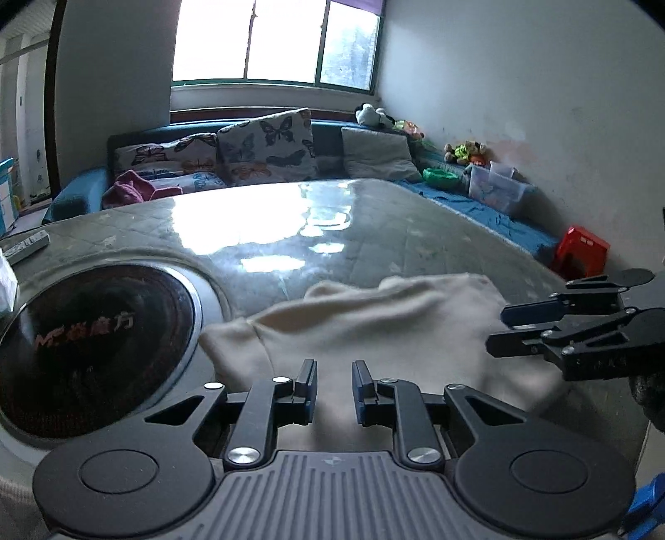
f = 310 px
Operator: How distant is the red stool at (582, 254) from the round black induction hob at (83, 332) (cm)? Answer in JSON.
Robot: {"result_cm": 200.8}
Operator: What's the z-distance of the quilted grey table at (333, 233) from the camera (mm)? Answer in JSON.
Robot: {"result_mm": 433}
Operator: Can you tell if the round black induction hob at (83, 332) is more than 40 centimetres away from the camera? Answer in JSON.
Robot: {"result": false}
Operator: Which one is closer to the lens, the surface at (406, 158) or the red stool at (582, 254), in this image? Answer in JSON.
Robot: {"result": "red stool at (582, 254)"}
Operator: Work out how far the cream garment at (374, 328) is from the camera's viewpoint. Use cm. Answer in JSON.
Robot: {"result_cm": 22.4}
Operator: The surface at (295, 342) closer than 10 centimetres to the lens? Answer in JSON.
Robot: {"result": false}
